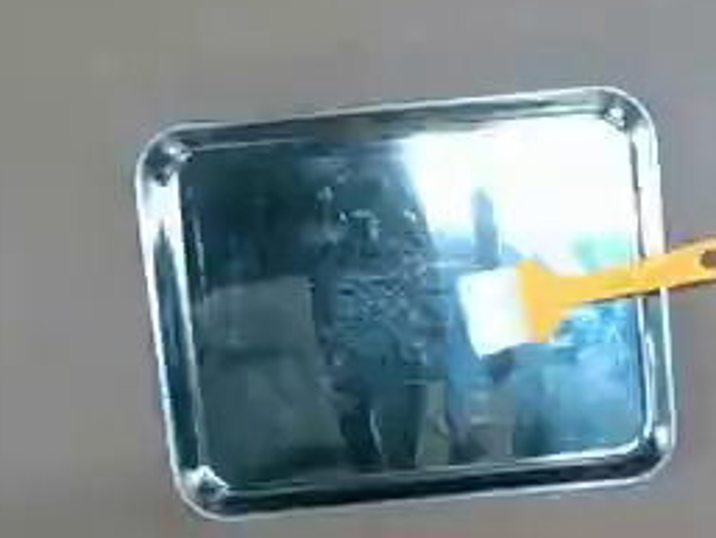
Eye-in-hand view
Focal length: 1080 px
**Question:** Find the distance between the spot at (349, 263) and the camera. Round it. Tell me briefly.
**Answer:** It's about 0.58m away.

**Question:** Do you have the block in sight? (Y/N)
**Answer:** N.

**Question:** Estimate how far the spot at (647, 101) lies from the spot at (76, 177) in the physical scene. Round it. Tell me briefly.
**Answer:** 0.30m or so.

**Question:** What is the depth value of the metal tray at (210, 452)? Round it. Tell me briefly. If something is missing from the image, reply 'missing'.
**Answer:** That's 0.59m.

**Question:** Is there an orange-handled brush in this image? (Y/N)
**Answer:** Y.

